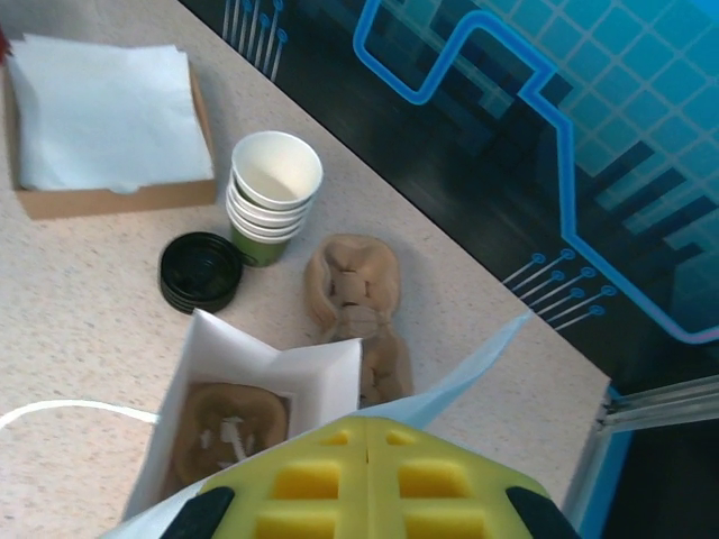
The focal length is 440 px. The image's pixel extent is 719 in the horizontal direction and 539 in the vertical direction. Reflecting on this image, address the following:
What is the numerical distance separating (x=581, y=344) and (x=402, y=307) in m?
0.30

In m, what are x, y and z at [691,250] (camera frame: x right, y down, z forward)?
(0.376, -0.026, 0.496)

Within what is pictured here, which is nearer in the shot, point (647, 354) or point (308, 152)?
point (308, 152)

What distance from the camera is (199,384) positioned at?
1.458ft

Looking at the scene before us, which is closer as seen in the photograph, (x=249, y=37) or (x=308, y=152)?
(x=308, y=152)

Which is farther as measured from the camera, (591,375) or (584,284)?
(591,375)

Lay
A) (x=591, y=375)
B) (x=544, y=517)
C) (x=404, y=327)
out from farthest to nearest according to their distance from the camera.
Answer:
(x=591, y=375), (x=404, y=327), (x=544, y=517)

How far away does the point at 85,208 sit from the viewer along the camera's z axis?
51.4cm

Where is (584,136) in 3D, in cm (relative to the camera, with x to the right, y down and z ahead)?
(25.1, -15.4, 48.9)

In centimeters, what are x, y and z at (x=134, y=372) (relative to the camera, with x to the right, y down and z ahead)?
(-24.6, 10.7, 47.4)

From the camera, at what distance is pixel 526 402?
2.037ft

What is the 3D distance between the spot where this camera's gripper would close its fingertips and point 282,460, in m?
0.03

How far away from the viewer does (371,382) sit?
0.50 meters

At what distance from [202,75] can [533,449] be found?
2.407 ft

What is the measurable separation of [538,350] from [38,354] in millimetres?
643

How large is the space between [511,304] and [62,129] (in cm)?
66.3

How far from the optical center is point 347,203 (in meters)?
0.67

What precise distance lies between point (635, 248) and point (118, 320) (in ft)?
2.02

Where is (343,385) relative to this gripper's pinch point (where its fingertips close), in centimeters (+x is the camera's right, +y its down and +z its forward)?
(-1.4, 4.1, 20.6)

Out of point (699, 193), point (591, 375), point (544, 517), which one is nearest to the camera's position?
point (544, 517)

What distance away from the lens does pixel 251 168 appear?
0.45m

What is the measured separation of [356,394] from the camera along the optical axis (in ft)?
0.90

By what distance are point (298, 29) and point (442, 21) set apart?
230 mm

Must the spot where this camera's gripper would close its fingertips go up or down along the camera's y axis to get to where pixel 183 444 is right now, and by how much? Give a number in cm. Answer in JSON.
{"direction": "down", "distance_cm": 13.4}

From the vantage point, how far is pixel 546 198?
1.853 ft

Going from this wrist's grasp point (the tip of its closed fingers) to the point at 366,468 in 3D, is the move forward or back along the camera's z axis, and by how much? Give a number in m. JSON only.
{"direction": "back", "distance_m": 0.025}

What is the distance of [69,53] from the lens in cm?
54.6
